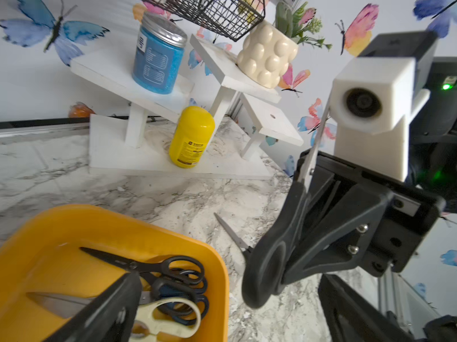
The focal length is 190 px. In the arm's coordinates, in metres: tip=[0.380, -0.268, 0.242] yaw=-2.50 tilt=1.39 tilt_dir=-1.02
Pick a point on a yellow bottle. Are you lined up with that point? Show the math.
Yellow bottle: pixel (195, 128)
Where the gripper would land if it went straight down: (229, 282)
Gap right in the picture: about -0.027 m
Gap up in the picture: about 0.303 m
Picture right, in the arm's axes = (cos(yaw), sin(yaw)) = (cos(-2.50), sin(-2.50)) = (-0.801, -0.598)
Picture up, in the arm's axes = (-sin(yaw), cos(yaw)) = (0.598, -0.801)
Move = gap right * picture right + gap up * picture up = -0.027 * (-0.801, -0.598) + 0.303 * (0.598, -0.801) = (0.203, -0.227) m
Goal = tip + move = (0.380, -0.268) + (0.203, -0.227) = (0.583, -0.495) m
Length of the move = sqrt(0.203^2 + (-0.227)^2) = 0.305 m
Lined up (within 0.02 m)? 0.305 >= 0.02, so no
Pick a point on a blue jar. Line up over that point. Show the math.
Blue jar: pixel (161, 39)
Where the gripper would land if it went straight down: (229, 282)
Gap right in the picture: about -0.116 m
Gap up in the picture: about 0.270 m
Picture right, in the arm's axes = (cos(yaw), sin(yaw)) = (cos(-2.50), sin(-2.50)) = (-0.801, -0.598)
Picture up, in the arm's axes = (-sin(yaw), cos(yaw)) = (0.598, -0.801)
Move = gap right * picture right + gap up * picture up = -0.116 * (-0.801, -0.598) + 0.270 * (0.598, -0.801) = (0.254, -0.147) m
Goal = tip + move = (0.380, -0.268) + (0.254, -0.147) = (0.634, -0.415) m
Length of the move = sqrt(0.254^2 + (-0.147)^2) = 0.293 m
Lined up before moving (within 0.02 m)? 0.293 >= 0.02, so no
